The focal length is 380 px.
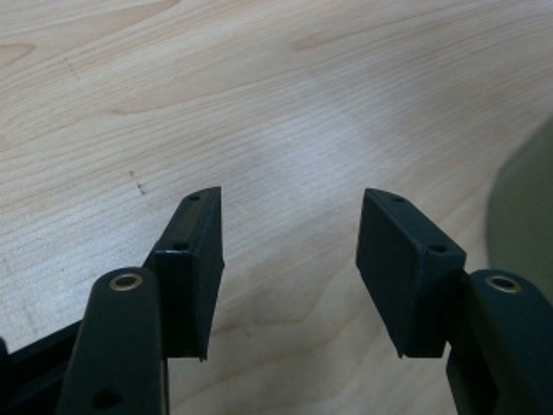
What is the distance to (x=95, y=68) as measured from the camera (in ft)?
0.53

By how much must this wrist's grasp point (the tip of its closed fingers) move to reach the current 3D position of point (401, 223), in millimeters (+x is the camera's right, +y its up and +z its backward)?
(24, 4, 28)

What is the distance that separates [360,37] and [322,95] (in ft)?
0.15

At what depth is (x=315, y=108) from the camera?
169 mm

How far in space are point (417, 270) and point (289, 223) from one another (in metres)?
0.07

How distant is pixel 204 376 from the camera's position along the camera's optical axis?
117mm

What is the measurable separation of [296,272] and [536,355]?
0.09 meters

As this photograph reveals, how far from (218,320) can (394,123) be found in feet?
0.38

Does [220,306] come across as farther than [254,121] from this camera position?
No

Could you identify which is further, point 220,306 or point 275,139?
point 275,139

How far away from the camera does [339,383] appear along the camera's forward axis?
122 millimetres

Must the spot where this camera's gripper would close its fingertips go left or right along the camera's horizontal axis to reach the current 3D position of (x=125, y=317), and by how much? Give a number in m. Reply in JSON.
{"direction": "left", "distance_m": 0.029}

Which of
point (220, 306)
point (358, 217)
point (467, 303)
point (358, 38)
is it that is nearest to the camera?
point (467, 303)

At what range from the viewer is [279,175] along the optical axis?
0.15 meters

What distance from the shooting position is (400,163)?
0.534 ft

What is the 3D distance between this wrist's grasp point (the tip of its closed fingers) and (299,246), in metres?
0.03

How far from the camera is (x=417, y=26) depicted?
20.2cm

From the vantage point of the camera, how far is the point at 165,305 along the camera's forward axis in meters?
0.08

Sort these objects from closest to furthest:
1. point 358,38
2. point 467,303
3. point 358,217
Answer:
point 467,303, point 358,217, point 358,38

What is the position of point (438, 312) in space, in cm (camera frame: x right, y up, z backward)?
(3.3, -2.1, -7.8)

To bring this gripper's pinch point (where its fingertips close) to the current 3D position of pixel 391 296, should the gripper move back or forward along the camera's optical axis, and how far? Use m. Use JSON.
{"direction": "back", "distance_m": 0.025}

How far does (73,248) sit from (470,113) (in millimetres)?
181

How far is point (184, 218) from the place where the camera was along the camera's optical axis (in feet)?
0.29

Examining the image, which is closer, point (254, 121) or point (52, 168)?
point (52, 168)

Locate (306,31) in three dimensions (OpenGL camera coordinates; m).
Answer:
(0.015, 0.088, -0.189)

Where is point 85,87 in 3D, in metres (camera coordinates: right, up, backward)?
(-0.082, 0.052, -0.157)
